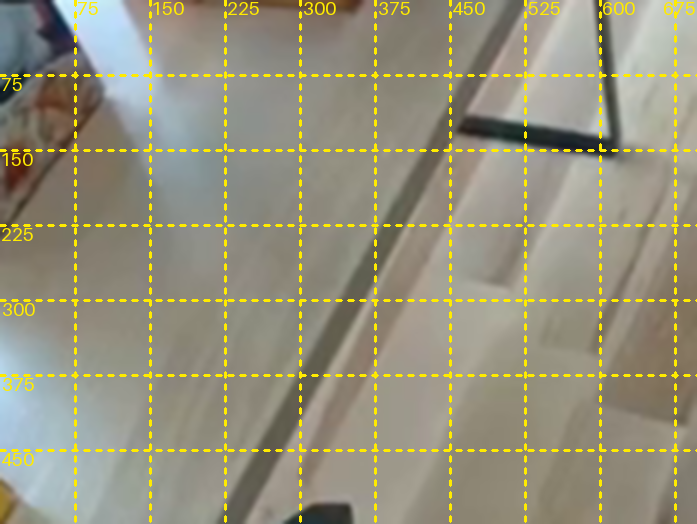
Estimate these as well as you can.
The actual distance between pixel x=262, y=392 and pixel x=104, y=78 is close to 0.15 m.
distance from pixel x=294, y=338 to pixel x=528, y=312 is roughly 0.19 m
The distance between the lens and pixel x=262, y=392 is 0.28 m.
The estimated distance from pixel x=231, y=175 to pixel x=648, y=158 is 0.23 m.
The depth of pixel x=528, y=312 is 0.45 m.
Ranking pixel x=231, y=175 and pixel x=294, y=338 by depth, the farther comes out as pixel x=231, y=175.
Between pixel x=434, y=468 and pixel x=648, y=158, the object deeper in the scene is pixel x=648, y=158.
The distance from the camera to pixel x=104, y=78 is 0.38 m.
